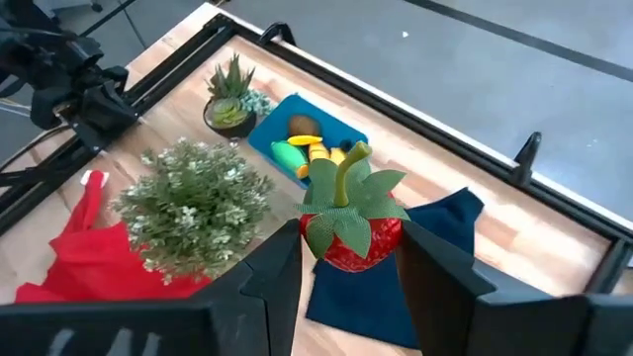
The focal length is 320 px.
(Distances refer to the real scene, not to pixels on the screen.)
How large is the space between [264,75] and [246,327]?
2.375ft

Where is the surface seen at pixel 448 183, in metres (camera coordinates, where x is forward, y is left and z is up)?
(0.528, -0.207, -0.008)

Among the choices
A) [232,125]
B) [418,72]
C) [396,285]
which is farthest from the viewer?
[418,72]

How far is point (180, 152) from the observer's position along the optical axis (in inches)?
15.55

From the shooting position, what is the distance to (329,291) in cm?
48.2

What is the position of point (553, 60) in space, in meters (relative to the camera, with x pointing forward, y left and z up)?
(1.625, -1.178, 0.602)

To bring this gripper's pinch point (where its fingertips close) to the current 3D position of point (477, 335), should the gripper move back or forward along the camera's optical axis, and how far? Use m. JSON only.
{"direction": "back", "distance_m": 0.051}

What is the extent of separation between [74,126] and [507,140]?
5.240 feet

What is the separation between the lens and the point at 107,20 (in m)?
2.448

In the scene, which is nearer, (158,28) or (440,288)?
(440,288)

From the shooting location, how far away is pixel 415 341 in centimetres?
43.2

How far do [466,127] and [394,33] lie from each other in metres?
0.766

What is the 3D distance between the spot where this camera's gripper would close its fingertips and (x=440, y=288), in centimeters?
4.1

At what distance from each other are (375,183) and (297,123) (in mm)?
498

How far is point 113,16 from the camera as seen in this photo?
2496 mm

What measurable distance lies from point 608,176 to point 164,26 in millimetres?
2773

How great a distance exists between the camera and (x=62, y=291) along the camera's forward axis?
549 mm

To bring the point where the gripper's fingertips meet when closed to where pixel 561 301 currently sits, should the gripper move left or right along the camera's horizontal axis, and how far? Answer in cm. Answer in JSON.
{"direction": "right", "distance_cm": 2.0}

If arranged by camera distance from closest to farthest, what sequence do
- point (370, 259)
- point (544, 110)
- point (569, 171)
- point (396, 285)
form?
1. point (370, 259)
2. point (396, 285)
3. point (569, 171)
4. point (544, 110)

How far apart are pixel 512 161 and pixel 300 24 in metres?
1.914

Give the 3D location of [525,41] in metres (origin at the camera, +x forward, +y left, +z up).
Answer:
(1.707, -1.088, 0.739)

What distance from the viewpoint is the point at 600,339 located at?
36 millimetres

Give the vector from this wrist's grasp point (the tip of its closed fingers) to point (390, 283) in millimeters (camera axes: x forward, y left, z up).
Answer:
(360, -88, -135)

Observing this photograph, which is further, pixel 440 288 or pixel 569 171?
pixel 569 171

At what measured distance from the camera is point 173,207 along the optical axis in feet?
1.197

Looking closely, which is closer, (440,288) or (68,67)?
(440,288)

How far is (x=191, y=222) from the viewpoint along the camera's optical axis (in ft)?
1.196
